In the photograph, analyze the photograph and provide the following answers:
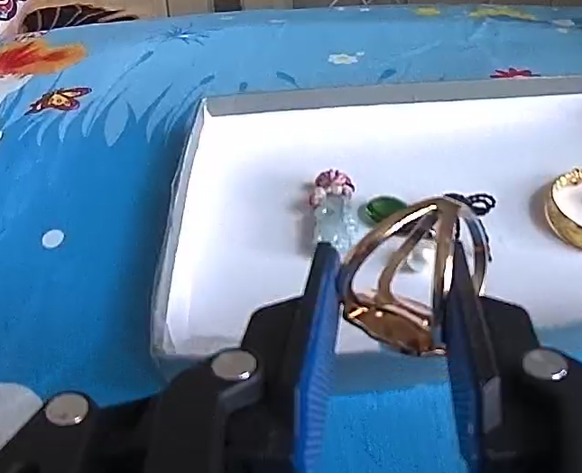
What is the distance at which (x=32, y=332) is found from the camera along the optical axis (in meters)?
0.237

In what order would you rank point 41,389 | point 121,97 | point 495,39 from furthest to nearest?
point 495,39, point 121,97, point 41,389

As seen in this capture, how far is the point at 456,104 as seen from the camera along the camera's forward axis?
310 millimetres

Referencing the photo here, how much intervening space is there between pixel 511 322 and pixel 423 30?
0.383 metres

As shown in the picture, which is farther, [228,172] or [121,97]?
[121,97]

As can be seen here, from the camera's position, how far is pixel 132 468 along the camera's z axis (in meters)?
0.075

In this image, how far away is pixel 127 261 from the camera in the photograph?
0.874 ft

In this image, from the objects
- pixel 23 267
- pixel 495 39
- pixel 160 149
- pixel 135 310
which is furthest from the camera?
pixel 495 39

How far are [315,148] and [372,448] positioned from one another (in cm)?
17.1

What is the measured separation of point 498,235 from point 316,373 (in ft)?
0.629

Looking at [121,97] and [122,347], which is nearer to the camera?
[122,347]

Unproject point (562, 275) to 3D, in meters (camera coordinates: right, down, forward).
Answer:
(0.122, 0.022, 0.232)

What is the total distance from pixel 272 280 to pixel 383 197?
0.070m

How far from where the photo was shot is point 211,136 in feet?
1.001

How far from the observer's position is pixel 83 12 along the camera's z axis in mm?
767

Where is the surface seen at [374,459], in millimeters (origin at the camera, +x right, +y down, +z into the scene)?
(27, 81, 188)

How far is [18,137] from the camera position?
348 mm

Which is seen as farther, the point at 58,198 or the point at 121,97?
the point at 121,97

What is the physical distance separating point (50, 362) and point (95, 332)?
0.084 feet

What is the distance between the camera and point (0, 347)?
0.231 meters

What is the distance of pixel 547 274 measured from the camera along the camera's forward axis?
234 mm

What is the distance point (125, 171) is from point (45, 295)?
96 mm

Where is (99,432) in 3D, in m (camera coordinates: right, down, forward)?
(-0.028, 0.029, 0.074)
